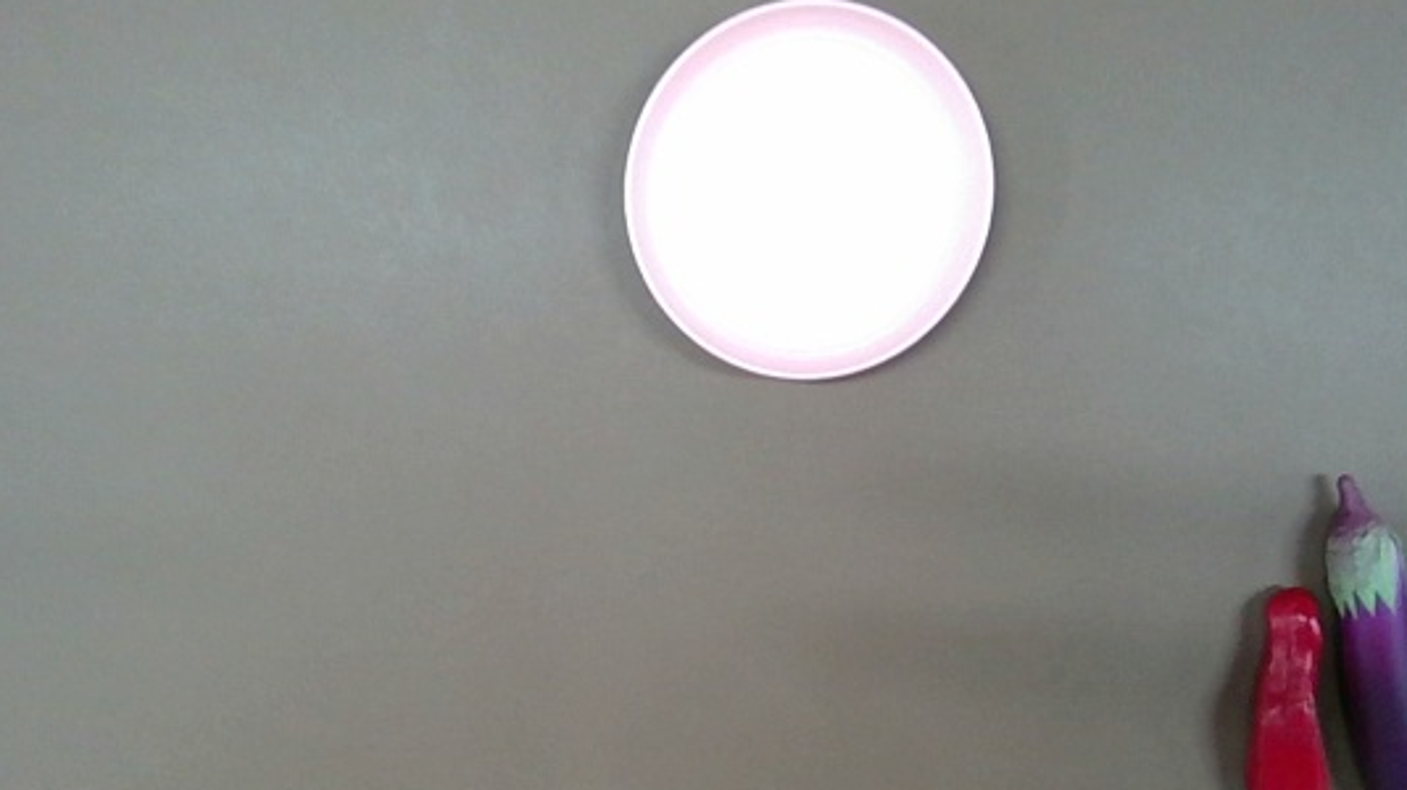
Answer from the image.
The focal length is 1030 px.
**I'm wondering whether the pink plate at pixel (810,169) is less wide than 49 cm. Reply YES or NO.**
YES

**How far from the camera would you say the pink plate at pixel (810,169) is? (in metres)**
0.57 m

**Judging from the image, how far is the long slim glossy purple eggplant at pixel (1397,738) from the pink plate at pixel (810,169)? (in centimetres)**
47 cm

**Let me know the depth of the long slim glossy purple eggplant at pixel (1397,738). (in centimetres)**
58 cm

